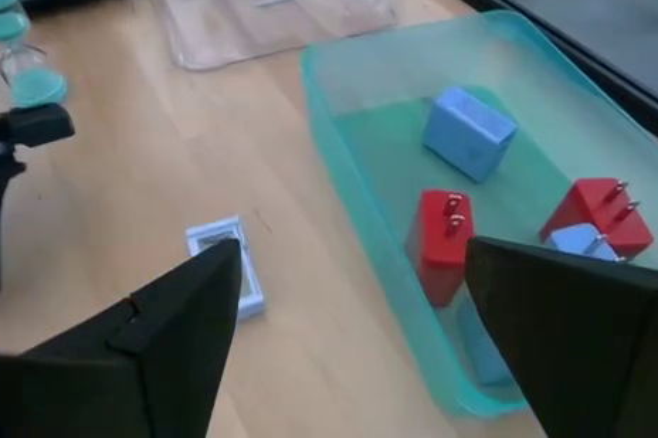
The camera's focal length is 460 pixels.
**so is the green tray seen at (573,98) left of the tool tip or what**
No

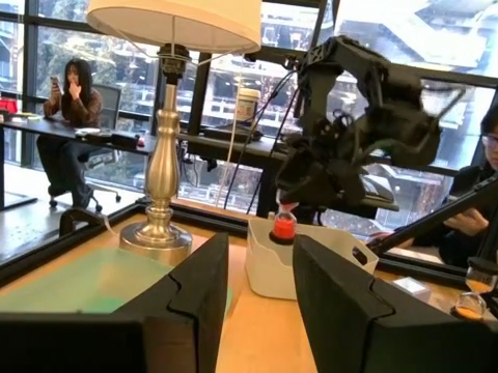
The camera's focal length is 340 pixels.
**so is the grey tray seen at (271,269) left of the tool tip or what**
No

